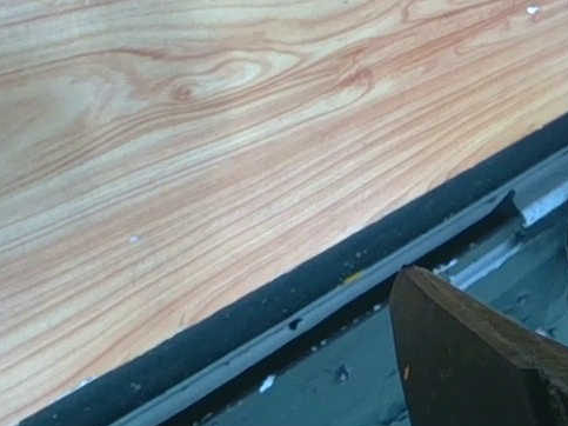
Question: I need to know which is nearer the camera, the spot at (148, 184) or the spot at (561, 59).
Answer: the spot at (148, 184)

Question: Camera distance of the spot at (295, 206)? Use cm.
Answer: 24.9 centimeters

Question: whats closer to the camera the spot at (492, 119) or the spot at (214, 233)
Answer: the spot at (214, 233)

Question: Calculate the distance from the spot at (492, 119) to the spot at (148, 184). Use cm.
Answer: 16.9 centimeters

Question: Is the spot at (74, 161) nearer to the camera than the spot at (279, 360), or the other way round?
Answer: the spot at (74, 161)

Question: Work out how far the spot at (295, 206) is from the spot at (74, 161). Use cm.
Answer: 8.6 centimeters

